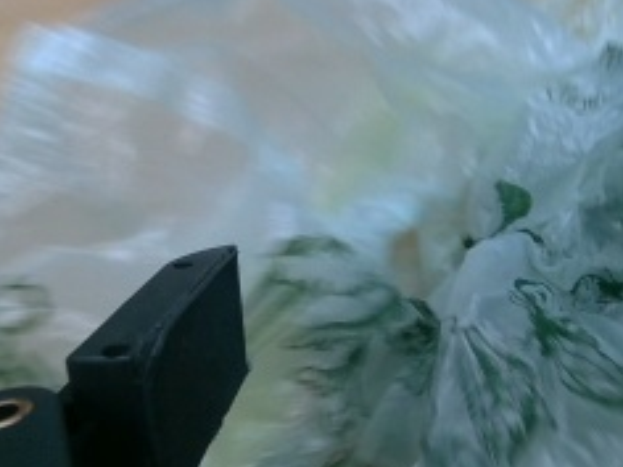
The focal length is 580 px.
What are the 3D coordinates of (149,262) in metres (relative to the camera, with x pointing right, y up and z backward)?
(-0.055, -0.010, -0.204)

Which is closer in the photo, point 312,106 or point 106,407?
point 106,407

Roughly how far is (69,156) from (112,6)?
9.8cm

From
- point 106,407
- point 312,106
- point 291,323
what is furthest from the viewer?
point 312,106

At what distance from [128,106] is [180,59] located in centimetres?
3.3

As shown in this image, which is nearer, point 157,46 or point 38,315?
point 38,315

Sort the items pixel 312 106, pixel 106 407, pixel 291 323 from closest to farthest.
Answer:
pixel 106 407
pixel 291 323
pixel 312 106

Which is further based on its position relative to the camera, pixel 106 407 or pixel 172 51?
pixel 172 51

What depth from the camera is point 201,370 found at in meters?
0.084

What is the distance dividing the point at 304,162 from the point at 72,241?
0.086m

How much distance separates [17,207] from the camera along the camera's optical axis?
0.217m

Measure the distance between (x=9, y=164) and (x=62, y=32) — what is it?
8.0 centimetres

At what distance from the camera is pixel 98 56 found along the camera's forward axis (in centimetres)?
25.8

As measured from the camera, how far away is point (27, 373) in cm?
18.2

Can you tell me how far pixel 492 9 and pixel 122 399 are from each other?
0.239 metres

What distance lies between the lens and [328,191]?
0.684 feet

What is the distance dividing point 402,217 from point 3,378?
0.133 metres

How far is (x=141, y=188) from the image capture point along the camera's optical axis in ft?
0.712

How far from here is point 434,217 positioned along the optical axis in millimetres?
196

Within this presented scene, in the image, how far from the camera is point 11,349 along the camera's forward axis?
0.614 feet

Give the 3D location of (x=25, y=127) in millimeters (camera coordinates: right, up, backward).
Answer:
(-108, 40, -234)

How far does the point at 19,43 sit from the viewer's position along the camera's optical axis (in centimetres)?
27.5

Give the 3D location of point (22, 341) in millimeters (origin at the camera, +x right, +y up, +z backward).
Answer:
(-89, -34, -189)
